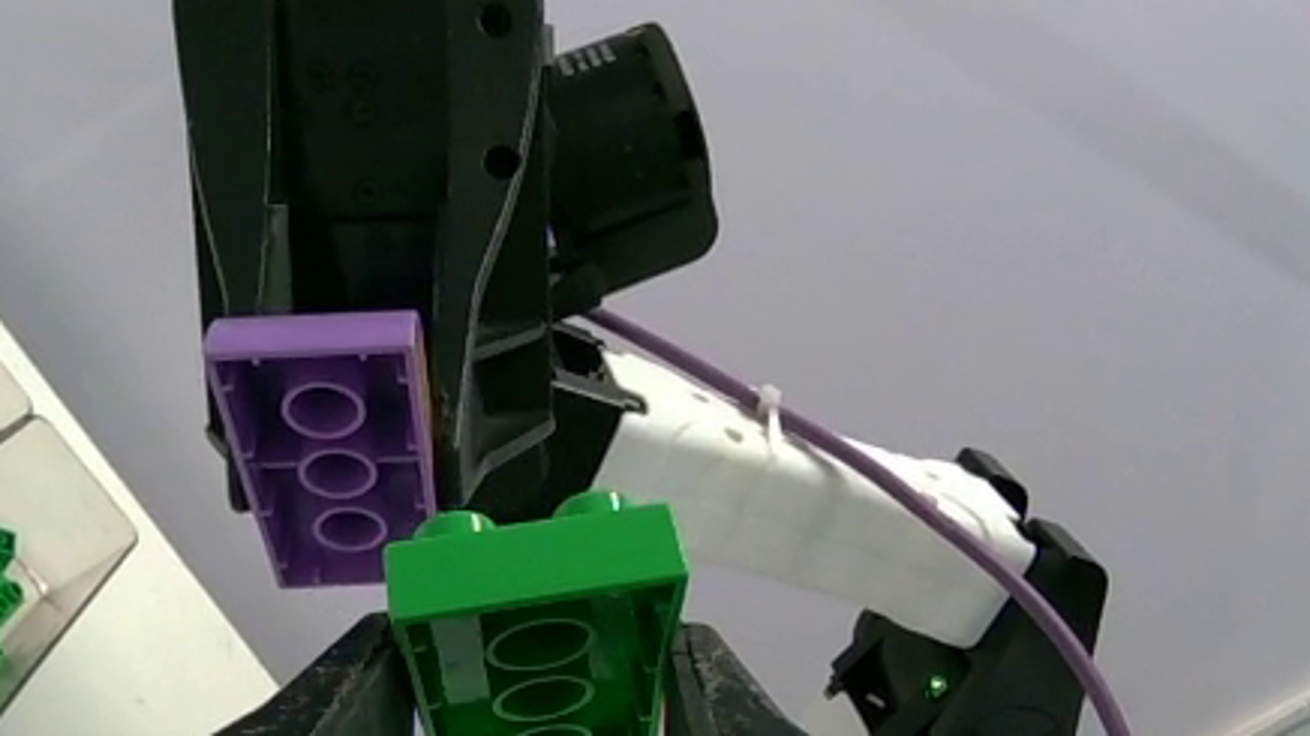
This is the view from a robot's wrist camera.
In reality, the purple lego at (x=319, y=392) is 3.2cm wide.
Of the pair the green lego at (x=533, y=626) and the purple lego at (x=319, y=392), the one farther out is the purple lego.
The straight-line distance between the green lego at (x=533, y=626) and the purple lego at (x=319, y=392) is 7.4cm.
